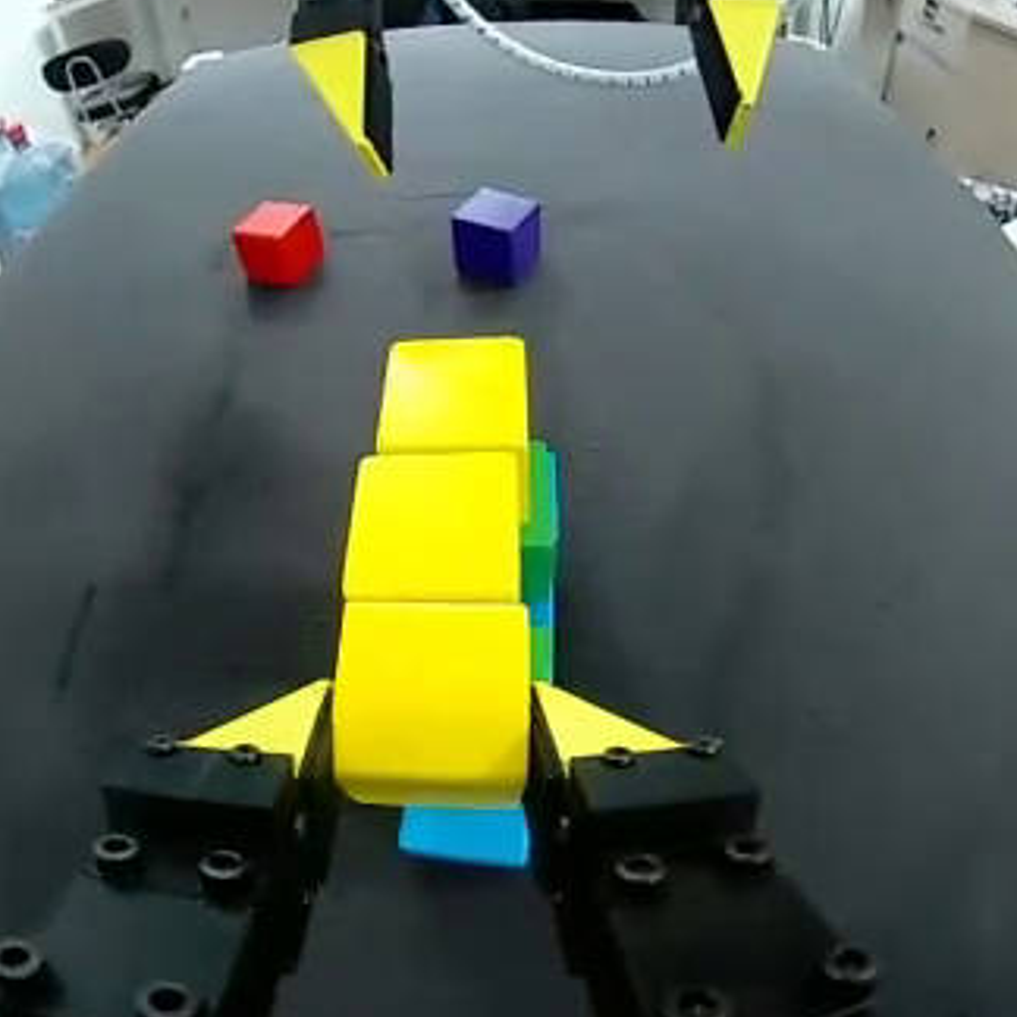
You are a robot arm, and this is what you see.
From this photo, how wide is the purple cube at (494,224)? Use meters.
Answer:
0.038m
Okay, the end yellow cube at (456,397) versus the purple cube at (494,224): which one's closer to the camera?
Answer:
the end yellow cube
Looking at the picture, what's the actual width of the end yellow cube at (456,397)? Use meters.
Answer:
0.030m
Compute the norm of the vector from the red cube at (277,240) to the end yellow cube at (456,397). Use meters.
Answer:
0.192m
